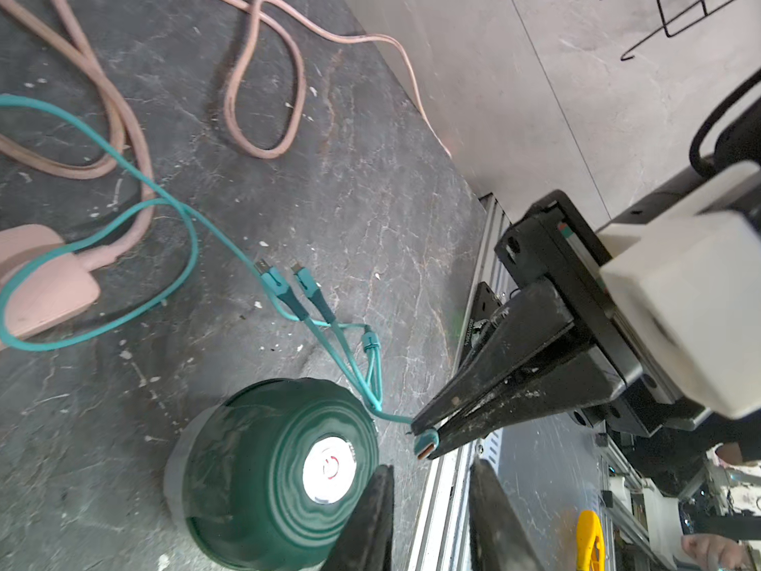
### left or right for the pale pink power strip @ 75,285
Left.

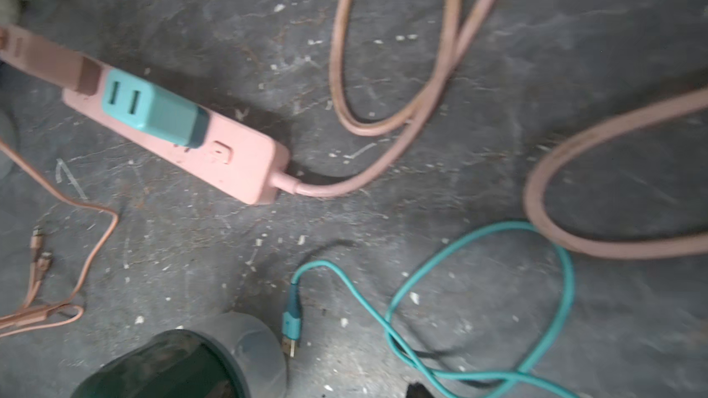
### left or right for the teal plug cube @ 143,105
Left.

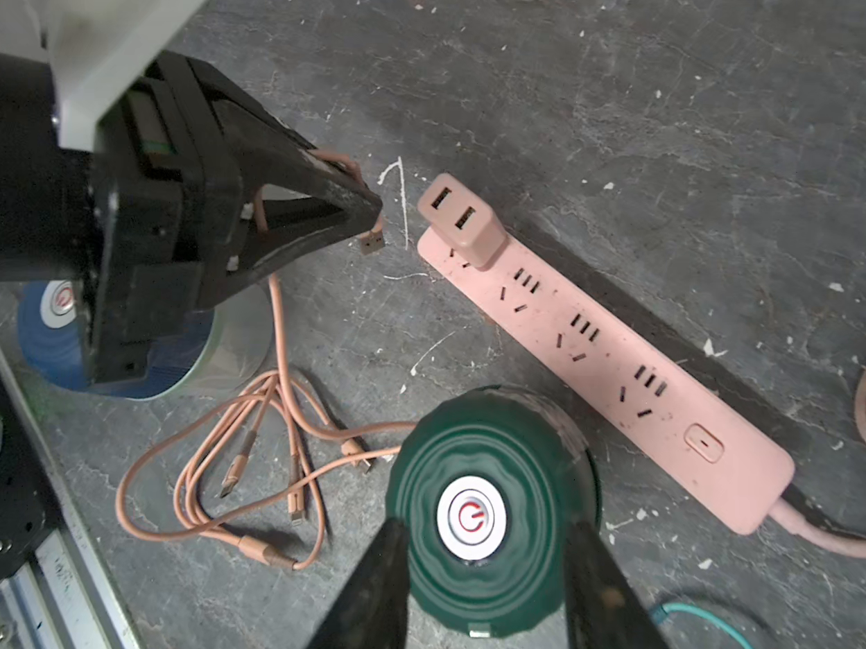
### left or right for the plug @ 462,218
Left.

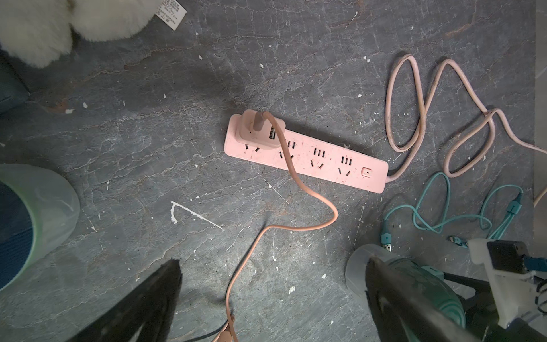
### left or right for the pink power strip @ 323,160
Right.

